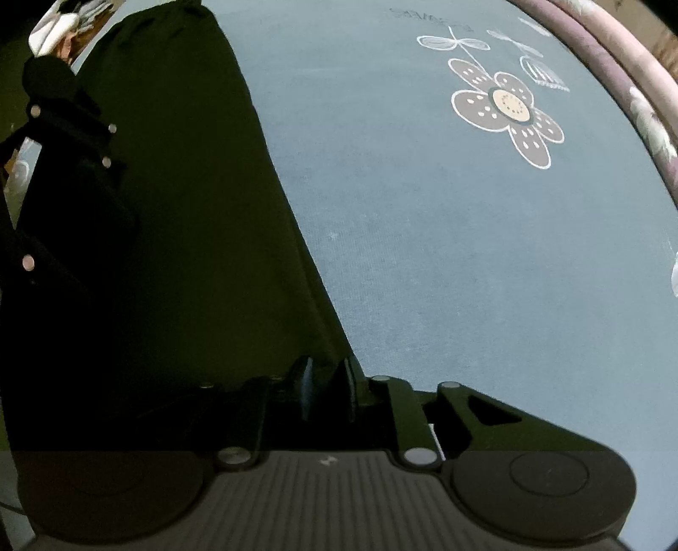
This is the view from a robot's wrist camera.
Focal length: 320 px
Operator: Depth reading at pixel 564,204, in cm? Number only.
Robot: 23
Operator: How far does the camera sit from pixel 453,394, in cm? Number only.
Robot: 8
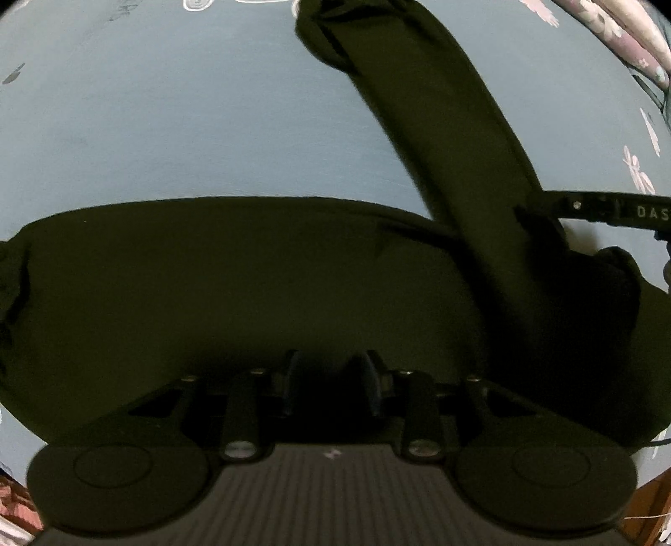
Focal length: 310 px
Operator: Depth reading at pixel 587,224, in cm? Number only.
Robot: 19
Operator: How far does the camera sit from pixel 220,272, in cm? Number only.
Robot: 15
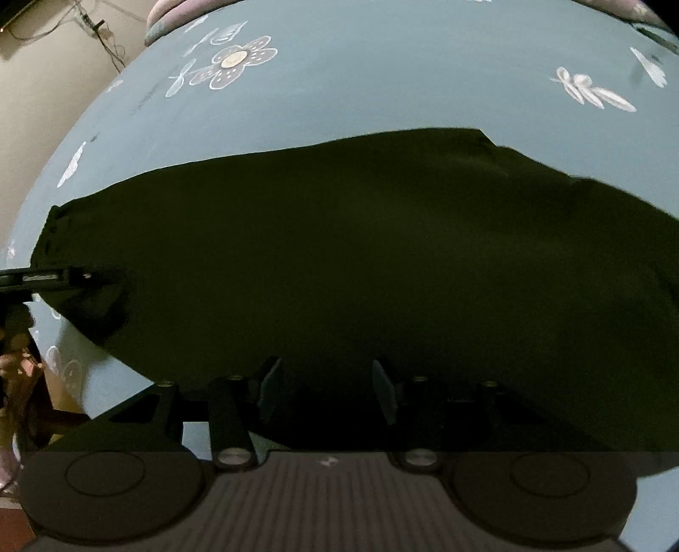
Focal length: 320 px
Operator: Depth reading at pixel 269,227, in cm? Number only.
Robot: 21
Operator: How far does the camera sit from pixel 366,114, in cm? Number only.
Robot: 28
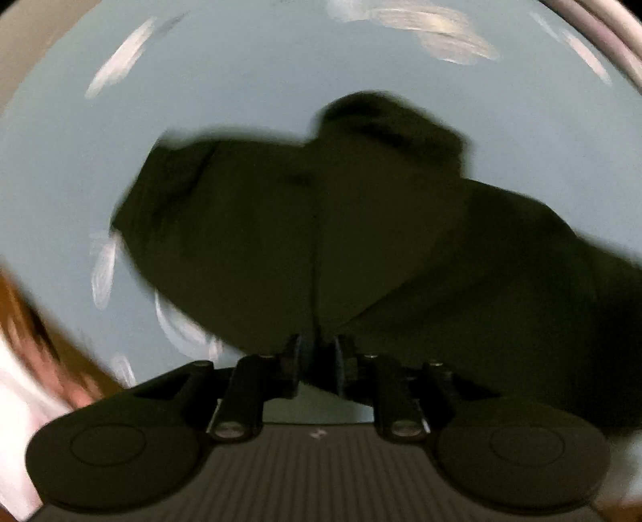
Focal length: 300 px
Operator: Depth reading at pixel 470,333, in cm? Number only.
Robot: 18
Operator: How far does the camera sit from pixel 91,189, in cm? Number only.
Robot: 22
